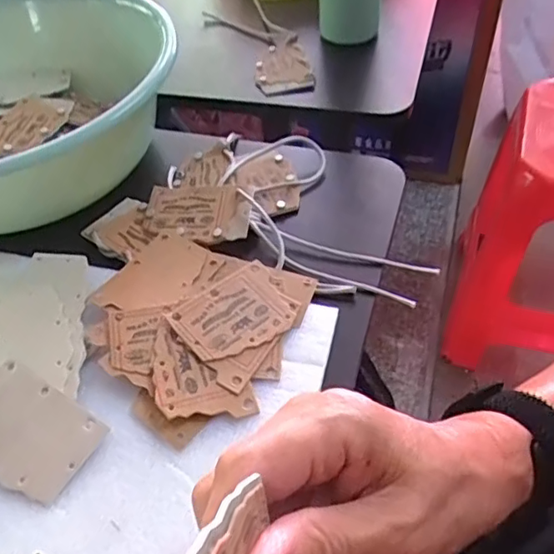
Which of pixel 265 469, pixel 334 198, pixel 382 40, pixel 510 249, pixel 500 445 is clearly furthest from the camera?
pixel 510 249

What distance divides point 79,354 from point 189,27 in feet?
1.71

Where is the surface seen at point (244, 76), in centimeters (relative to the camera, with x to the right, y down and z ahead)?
(-3.5, -21.8, 62.8)

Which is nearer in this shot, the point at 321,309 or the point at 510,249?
the point at 321,309

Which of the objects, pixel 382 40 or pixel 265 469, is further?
pixel 382 40

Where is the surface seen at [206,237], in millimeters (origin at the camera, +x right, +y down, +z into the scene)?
(-54, -30, 440)

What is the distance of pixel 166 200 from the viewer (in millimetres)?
470

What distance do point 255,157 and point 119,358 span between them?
23.5cm

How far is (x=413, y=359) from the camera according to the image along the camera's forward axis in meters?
1.27

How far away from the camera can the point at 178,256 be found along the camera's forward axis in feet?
1.37

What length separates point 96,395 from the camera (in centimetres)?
35.1

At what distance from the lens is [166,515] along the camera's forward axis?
0.30 m

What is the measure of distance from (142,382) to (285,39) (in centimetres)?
47.1

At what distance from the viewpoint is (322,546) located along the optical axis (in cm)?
17.3

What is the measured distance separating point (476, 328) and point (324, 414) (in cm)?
101.4

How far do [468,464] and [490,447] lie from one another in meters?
0.02

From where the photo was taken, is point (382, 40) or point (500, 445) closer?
point (500, 445)

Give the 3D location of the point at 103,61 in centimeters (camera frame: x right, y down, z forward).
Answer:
(-17.7, -22.0, 58.8)

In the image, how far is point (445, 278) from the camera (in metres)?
1.42

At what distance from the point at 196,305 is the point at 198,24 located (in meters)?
0.50

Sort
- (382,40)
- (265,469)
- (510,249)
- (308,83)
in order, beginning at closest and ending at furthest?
(265,469) < (308,83) < (382,40) < (510,249)

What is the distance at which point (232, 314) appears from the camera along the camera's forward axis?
37.4 cm

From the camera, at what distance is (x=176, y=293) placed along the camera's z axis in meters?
0.39
